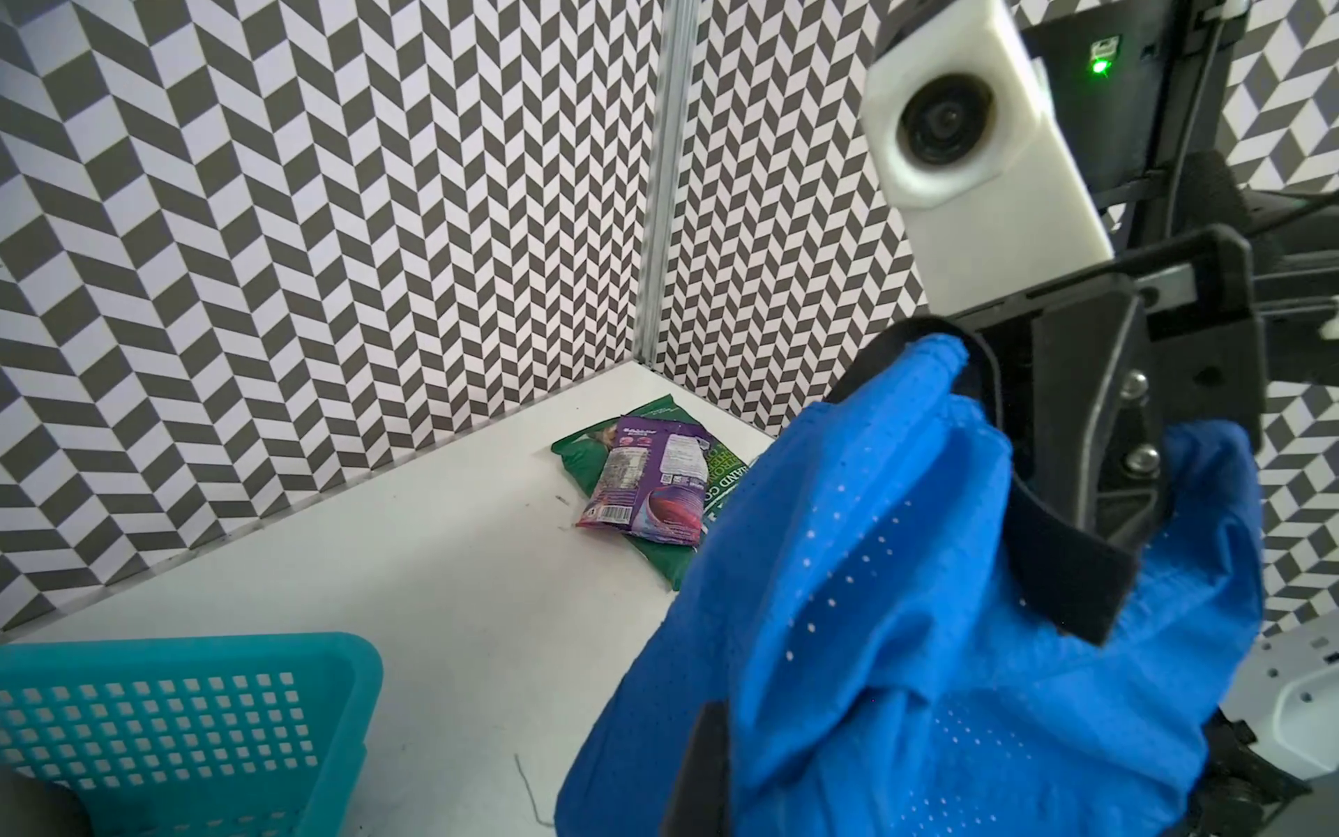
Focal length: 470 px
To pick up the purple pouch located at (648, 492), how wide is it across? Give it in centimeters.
Around 12.0 centimeters, I'd say.

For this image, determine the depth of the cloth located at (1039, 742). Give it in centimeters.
Roughly 9.4 centimeters from the viewpoint.

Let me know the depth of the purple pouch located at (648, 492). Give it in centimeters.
I'd estimate 50.5 centimeters.

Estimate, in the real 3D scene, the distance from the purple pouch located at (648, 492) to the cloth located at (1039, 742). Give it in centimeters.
It comes to 43.0 centimeters.

